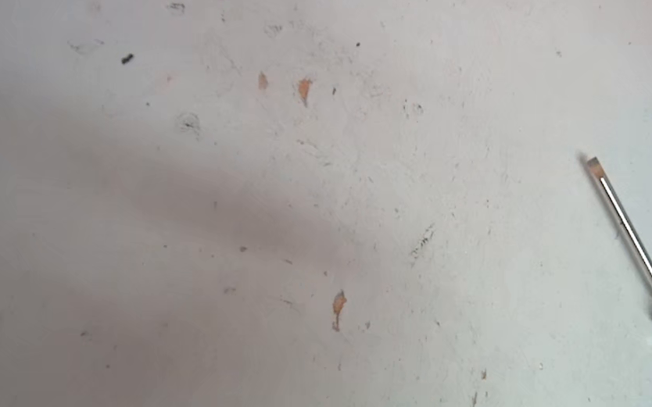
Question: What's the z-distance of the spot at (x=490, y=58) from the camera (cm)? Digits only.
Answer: 19.9

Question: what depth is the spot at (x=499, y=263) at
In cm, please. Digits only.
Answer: 18.1

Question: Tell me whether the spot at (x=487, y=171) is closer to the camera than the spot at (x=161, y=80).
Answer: No.

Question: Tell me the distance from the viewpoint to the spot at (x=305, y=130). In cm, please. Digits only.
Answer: 16.8

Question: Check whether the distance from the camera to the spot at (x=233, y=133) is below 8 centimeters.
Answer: No.

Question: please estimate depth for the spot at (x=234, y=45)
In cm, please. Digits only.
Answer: 16.6

